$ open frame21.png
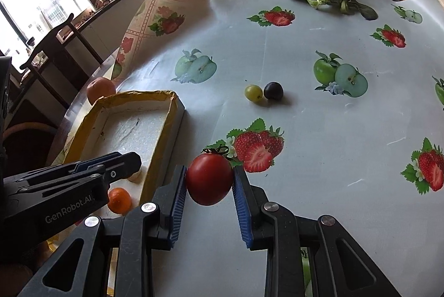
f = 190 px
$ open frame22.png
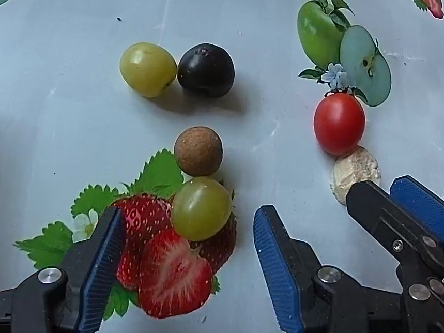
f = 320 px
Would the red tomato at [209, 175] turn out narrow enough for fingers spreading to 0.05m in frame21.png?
yes
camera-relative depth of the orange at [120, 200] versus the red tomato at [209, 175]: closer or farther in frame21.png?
farther
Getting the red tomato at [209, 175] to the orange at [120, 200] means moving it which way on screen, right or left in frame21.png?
left
